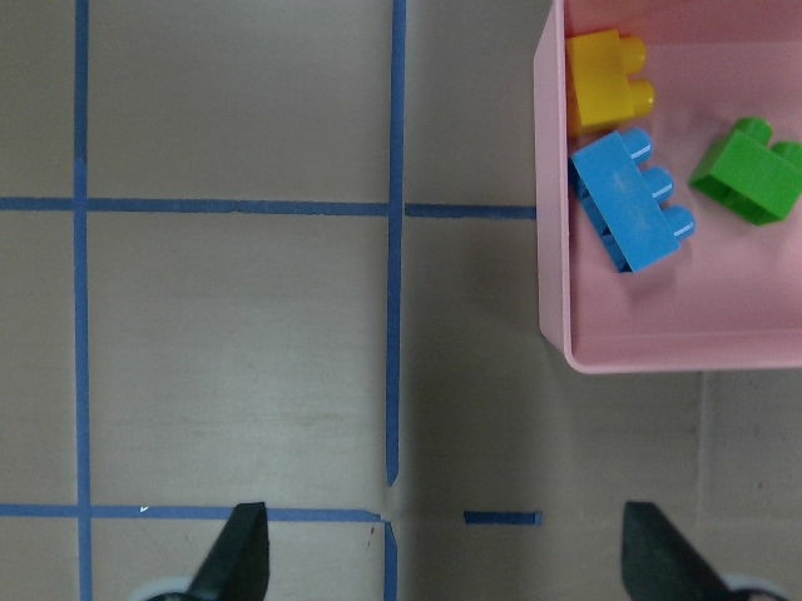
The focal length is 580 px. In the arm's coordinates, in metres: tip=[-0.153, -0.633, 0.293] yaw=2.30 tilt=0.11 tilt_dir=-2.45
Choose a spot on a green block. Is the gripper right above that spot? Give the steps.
Green block: at (753, 178)
Where the gripper would land: (422, 376)
Offset right in the image ~ 0.234 m
Offset up in the image ~ 0.139 m
Image right, in the arm's axes = (cos(yaw), sin(yaw)) = (cos(2.30), sin(2.30)) = (-0.666, 0.746)
Image up, in the arm's axes = (-sin(yaw), cos(yaw)) = (-0.746, -0.666)
Move = offset right * image right + offset up * image up = 0.234 * (-0.666, 0.746) + 0.139 * (-0.746, -0.666) = (-0.260, 0.082) m
Target = tip + move = (-0.153, -0.633) + (-0.260, 0.082) = (-0.413, -0.551) m
Distance to move = sqrt((-0.260)**2 + 0.082**2) = 0.273 m
Lined up (within 0.02 m)? 0.273 >= 0.02, so no
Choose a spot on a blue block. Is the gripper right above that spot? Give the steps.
Blue block: at (622, 197)
Where the gripper would land: (422, 376)
Offset right in the image ~ 0.142 m
Offset up in the image ~ 0.128 m
Image right, in the arm's axes = (cos(yaw), sin(yaw)) = (cos(2.30), sin(2.30)) = (-0.666, 0.746)
Image up, in the arm's axes = (-sin(yaw), cos(yaw)) = (-0.746, -0.666)
Move = offset right * image right + offset up * image up = 0.142 * (-0.666, 0.746) + 0.128 * (-0.746, -0.666) = (-0.190, 0.021) m
Target = tip + move = (-0.153, -0.633) + (-0.190, 0.021) = (-0.343, -0.612) m
Distance to move = sqrt((-0.190)**2 + 0.021**2) = 0.191 m
Lined up (within 0.02 m)? 0.191 >= 0.02, so no
